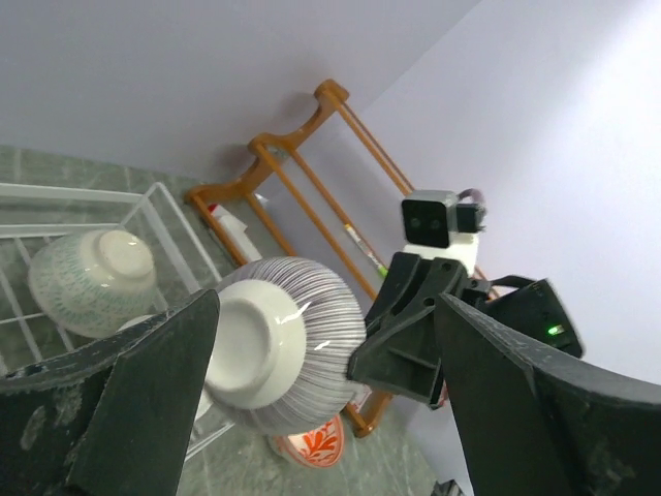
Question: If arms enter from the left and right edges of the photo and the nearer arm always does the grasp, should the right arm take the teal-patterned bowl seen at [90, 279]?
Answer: no

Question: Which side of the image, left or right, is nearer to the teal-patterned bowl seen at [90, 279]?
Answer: left

